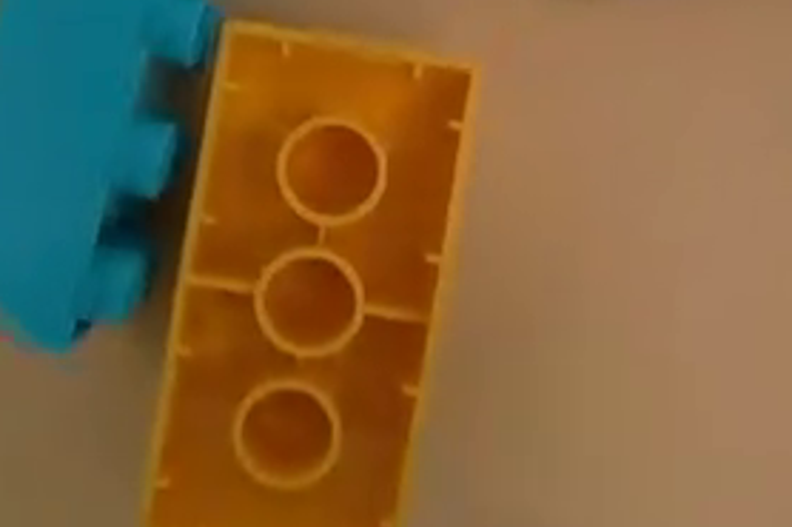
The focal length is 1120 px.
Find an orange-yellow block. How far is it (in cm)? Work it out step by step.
Location: (331, 160)
Edges: (180, 279), (435, 324)
Size in pixels = sqrt((435 - 180)^2 + (324 - 279)^2) = 259 px
Actual size ≈ 3.2 cm
Distance = focal length * actual size / size in pixels = 1120 * 3.2 / 259 = 13.8 cm
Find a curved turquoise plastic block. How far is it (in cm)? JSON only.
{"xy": [61, 141], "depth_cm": 12.8}
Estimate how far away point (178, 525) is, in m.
0.14
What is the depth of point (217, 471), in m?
0.14
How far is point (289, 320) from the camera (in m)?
0.14
